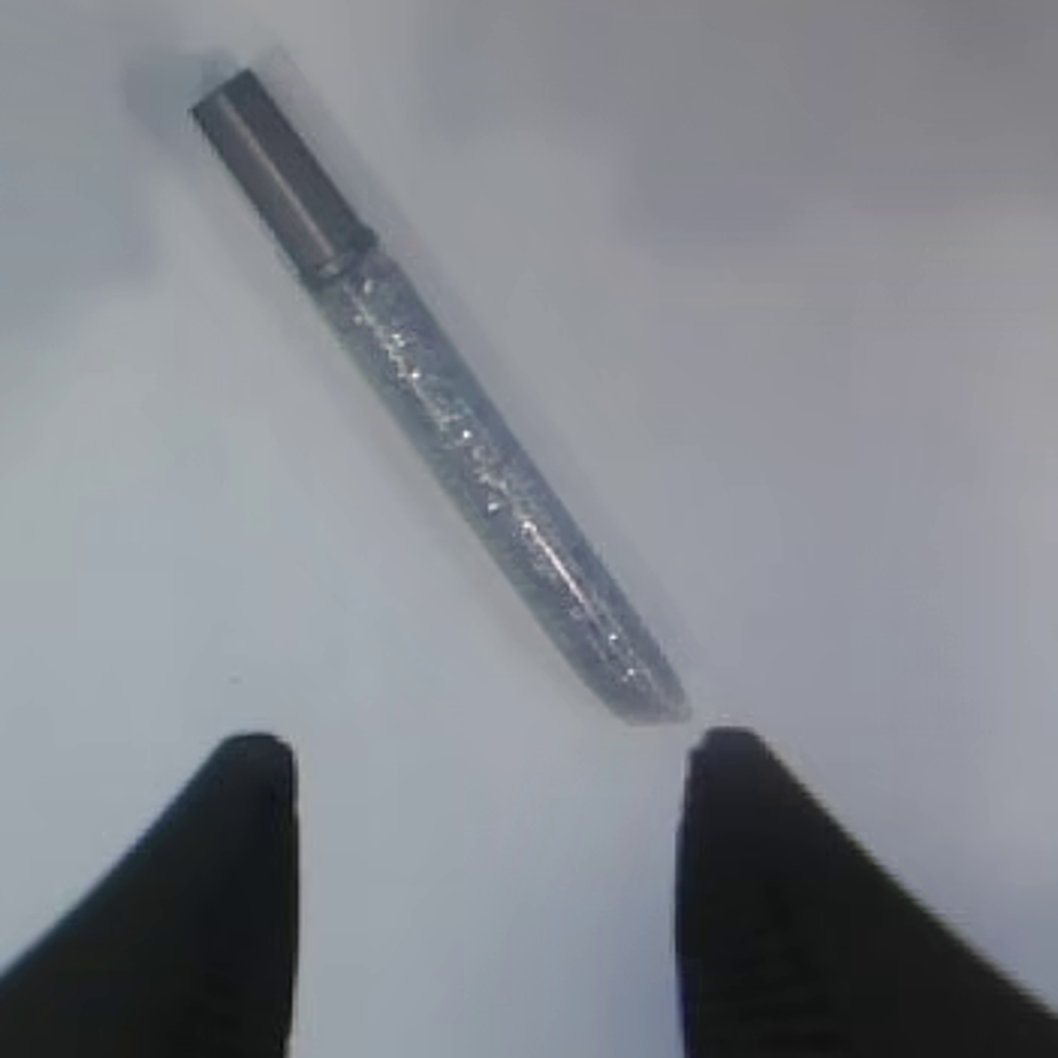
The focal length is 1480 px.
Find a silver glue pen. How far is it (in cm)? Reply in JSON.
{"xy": [441, 405], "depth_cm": 23.6}
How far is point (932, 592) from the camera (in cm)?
27.4
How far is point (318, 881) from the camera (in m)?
0.26
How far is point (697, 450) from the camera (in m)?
0.26
